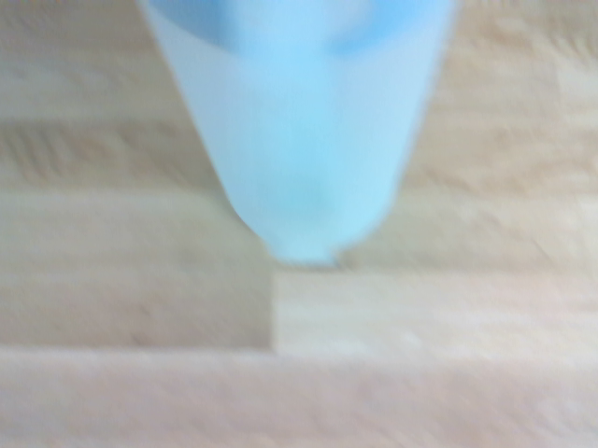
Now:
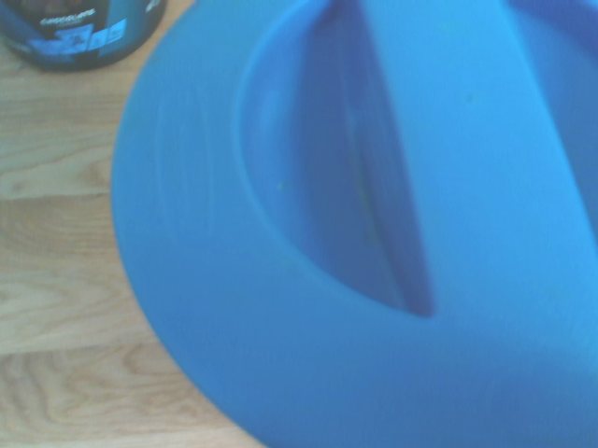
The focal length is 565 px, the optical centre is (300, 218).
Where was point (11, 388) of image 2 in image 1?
[27, 146]
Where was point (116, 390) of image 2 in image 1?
[113, 155]
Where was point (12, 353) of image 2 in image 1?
[29, 119]
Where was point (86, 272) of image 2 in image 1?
[93, 62]
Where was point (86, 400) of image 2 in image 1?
[88, 160]
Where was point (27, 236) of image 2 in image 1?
[46, 30]
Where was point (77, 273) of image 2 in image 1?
[85, 63]
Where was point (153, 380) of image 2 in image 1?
[144, 150]
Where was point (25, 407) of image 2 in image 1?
[38, 161]
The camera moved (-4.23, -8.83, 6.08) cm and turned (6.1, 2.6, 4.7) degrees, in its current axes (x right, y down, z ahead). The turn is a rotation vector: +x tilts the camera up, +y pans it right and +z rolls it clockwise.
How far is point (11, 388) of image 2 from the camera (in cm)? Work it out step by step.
Match in image 1: (27, 146)
Lens distortion: small
Without the rotation = (27, 146) rotated by (-6.1, -2.6, -4.7) degrees = (-6, 230)
Parallax in y = 230 - 388 = -158 px
Pixels from centre = 230 - 218 = 12 px
Depth = (focal length * move down - pixels from centre * move ahead) / parallax = (565 * (-8.83) - 12 * 6.08) / (-158) = (-4988.95 - 72.96) / (-158) = -5061.91 / (-158) = 32.0 cm
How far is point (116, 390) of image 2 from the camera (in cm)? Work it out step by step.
Match in image 1: (113, 155)
Lens distortion: small
Without the rotation = (113, 155) rotated by (-6.1, -2.6, -4.7) degrees = (83, 232)
Parallax in y = 232 - 390 = -158 px
Pixels from centre = 232 - 218 = 14 px
Depth = (focal length * move down - pixels from centre * move ahead) / parallax = (565 * (-8.83) - 14 * 6.08) / (-158) = (-4988.95 - 85.12) / (-158) = -5074.07 / (-158) = 32.1 cm
